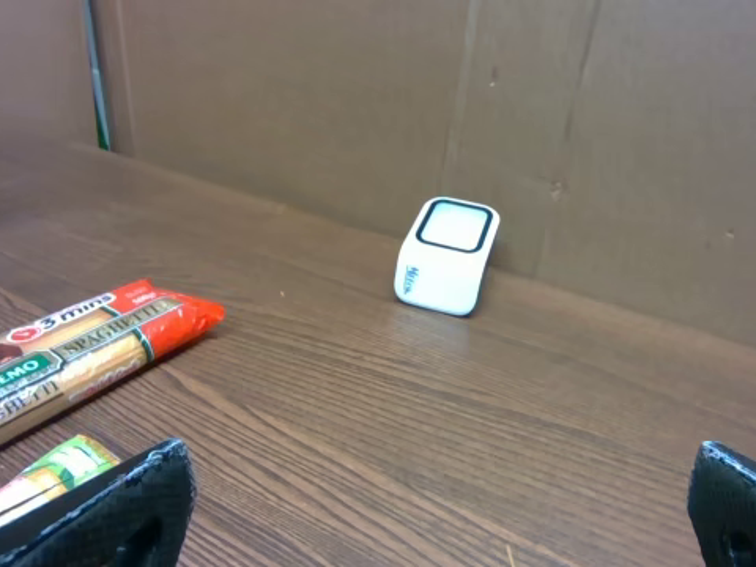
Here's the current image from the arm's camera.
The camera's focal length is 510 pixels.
Prompt: find the forward offset of the quick-cook pasta packet seen at (25, 375) from the fingertips along the gripper's pointing direction
(in m) Tell me briefly.
Response: Around 0.192 m forward.

Prompt: how much left or right till im lined up with the quick-cook pasta packet seen at (25, 375)
(in m) Tell me briefly.
Response: Approximately 0.263 m to the left.

